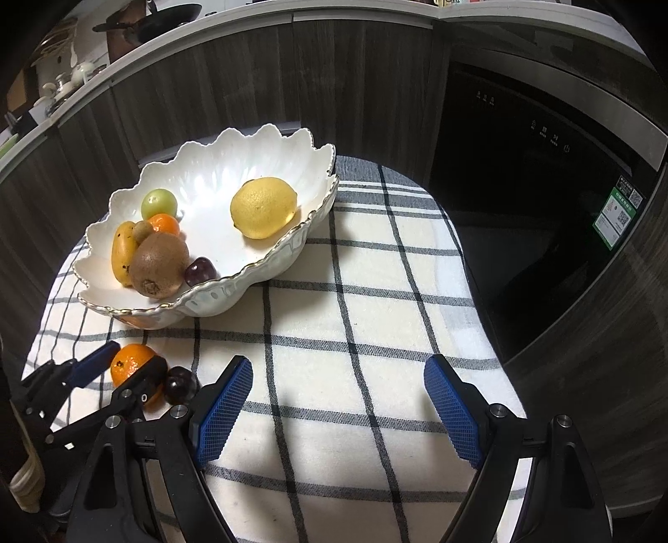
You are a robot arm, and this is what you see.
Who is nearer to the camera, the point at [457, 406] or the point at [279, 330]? the point at [457, 406]
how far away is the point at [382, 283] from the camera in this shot 21.1 cm
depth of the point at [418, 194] 29.1 cm
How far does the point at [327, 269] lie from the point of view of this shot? 22.1 cm
